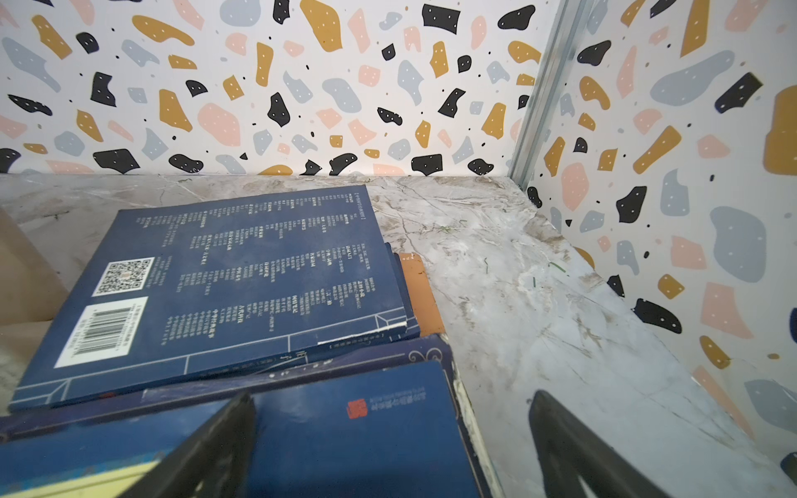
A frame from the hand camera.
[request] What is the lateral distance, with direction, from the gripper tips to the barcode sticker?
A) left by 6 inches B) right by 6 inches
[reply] A
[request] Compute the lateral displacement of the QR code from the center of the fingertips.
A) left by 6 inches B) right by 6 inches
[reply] A
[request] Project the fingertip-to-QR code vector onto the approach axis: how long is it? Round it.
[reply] 3 inches.
